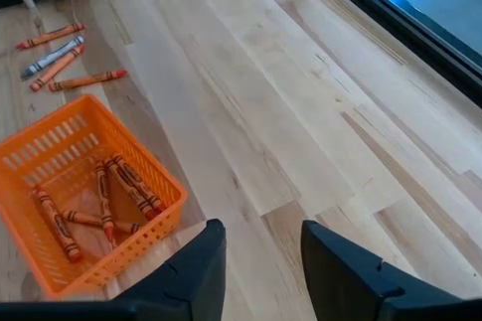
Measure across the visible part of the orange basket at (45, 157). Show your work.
Physical size ≈ 11.2 cm
Opposite edges: (13, 236), (152, 156)
Size in the image = √((152 − 13)² + (236 − 156)²) = 160 px
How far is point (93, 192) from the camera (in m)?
0.304
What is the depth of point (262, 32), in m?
0.426
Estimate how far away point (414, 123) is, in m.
0.339
